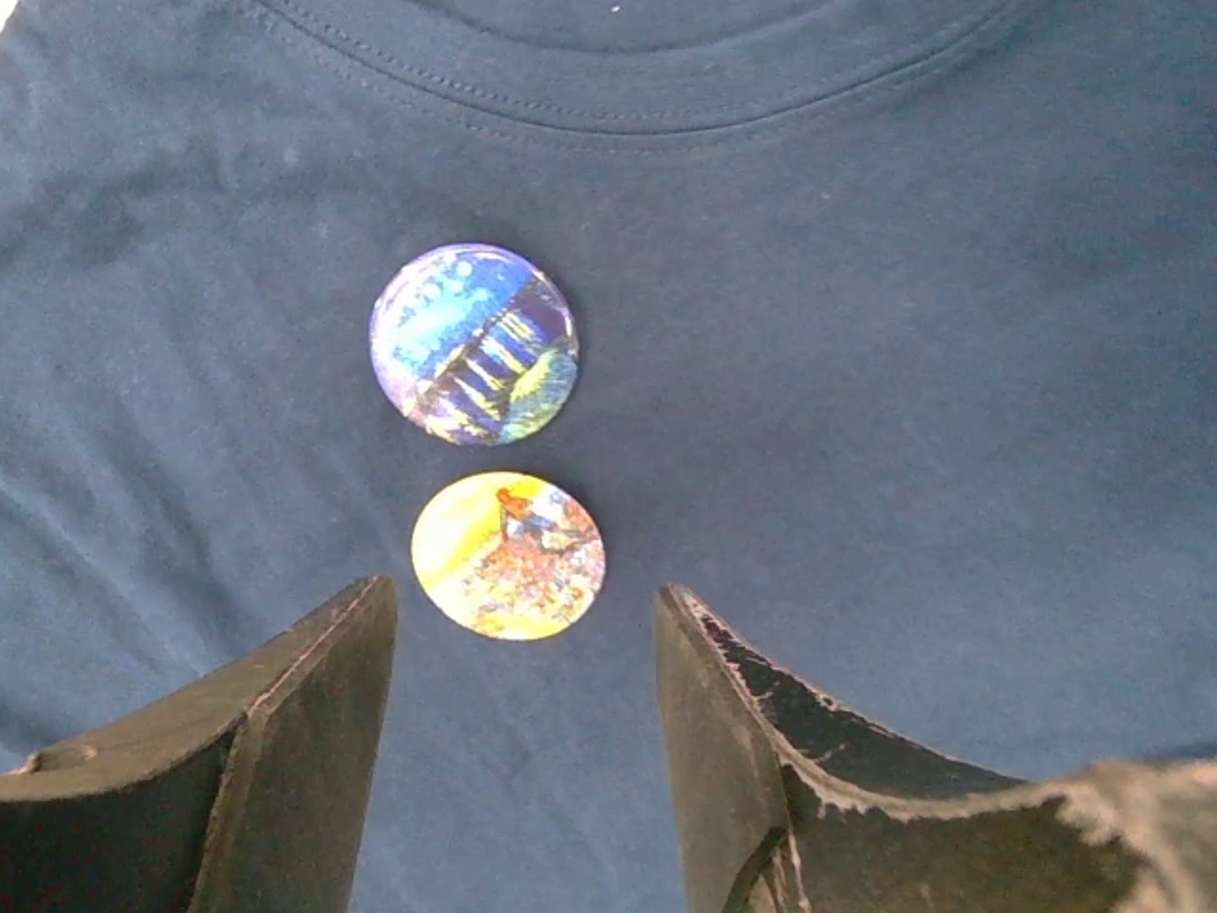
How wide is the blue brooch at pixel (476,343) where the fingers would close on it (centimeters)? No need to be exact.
4 centimeters

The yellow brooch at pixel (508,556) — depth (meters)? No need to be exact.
0.19 meters

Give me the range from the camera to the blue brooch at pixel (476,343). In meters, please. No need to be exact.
0.17 meters

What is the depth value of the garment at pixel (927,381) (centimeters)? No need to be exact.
17 centimeters

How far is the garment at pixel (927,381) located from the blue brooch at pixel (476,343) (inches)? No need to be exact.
4 inches

